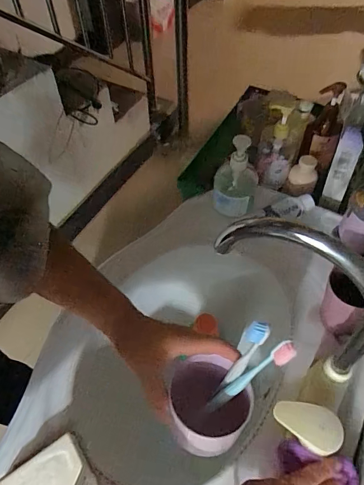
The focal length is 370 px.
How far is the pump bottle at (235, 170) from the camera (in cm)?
70.0
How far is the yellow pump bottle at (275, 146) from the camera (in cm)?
77.2
